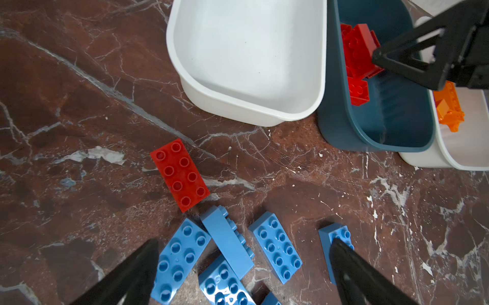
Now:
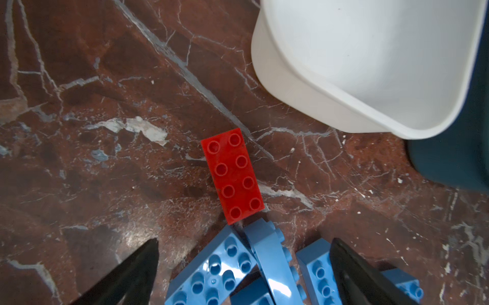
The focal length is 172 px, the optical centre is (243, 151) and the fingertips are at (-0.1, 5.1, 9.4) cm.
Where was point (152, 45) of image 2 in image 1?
[103, 91]
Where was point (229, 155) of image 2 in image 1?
[174, 159]
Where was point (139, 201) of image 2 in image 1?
[107, 212]
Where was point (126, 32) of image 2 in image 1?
[80, 86]
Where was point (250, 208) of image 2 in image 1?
[197, 195]
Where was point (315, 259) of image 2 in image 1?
[259, 225]
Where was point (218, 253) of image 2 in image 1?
[177, 236]
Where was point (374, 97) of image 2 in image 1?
[285, 98]
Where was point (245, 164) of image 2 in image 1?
[188, 163]
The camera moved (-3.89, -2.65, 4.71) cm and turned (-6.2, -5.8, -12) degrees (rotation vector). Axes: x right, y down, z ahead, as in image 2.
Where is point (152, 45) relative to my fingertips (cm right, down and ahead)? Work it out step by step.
Match in image 1: (103, 91)
Lens distortion: small, but non-square pixels can throw off triangulation
Depth by eye ≈ 13.7 cm
Right of the camera ≈ -7.3 cm
Down from the camera ≈ -7.9 cm
Offset = (right, down, depth) - fingertips = (-7.3, -7.9, 13.7) - (-0.1, 5.1, 9.4) = (-7.2, -13.0, 4.3) cm
Between the fingers? no
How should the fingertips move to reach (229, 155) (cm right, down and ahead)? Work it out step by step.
Match in image 1: (174, 159)
Lens distortion: small
With the camera's turn undone = (174, 159) rotated by (6.2, 5.8, 12) degrees = (195, 128)
Disparity in x = 195 - 229 = -34 px
Pixels from centre = 195 - 243 = -48 px
Depth = (focal length × move right - pixels from centre × move ahead) / disparity = (172 × (-3.89) - (-48) × 4.71) / (-34) = (-669.08 - (-226.08)) / (-34) = -443 / (-34) = 13.0 cm
Right of the camera = (x - centre x) × depth / focal length = (229 - 243) × 13.0 / 172 = -1.1 cm
Down from the camera = (y - centre y) × depth / focal length = (155 - 151) × 13.0 / 172 = 0.3 cm
Offset = (right, down, depth) - fingertips = (-1.1, 0.3, 13.0) - (-0.1, 5.1, 9.4) = (-1.0, -4.8, 3.6) cm
Between the fingers? no
